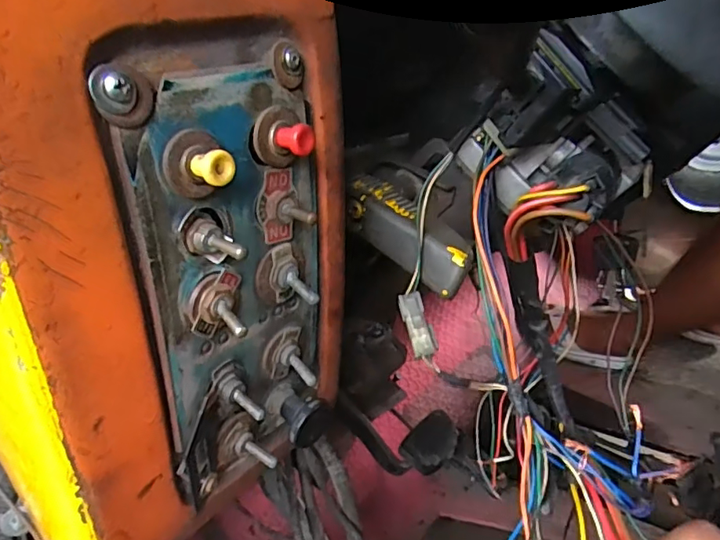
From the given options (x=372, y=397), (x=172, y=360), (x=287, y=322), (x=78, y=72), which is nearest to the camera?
(x=78, y=72)

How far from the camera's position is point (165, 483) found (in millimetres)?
247

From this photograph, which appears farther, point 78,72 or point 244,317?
point 244,317

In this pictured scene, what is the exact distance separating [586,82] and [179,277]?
0.675ft

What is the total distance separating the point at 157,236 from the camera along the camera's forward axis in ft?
0.663

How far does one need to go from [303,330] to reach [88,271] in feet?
0.416

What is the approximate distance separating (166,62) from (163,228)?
5.9 centimetres

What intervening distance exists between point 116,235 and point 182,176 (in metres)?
0.032

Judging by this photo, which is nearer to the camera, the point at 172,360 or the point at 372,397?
the point at 172,360

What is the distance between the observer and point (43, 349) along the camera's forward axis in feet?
0.585

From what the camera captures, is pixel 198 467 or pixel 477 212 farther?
pixel 477 212

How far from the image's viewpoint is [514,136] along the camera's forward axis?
0.273 m

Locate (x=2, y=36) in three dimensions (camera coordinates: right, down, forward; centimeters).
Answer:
(-9.7, -6.4, 14.7)

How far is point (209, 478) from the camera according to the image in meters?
0.269

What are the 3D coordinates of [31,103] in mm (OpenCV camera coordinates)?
(-95, -48, 156)

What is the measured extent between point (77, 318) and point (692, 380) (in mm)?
1159

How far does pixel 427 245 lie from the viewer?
299 millimetres

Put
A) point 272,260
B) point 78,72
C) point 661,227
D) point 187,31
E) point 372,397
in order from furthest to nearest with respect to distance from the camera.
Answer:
1. point 661,227
2. point 372,397
3. point 272,260
4. point 187,31
5. point 78,72

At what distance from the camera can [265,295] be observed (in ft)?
0.831

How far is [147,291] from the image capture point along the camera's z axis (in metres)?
0.206

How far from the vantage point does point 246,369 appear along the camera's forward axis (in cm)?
26.5

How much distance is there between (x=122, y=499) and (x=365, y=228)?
7.43 inches

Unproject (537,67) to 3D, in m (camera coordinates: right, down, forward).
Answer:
(0.084, -0.096, 0.256)
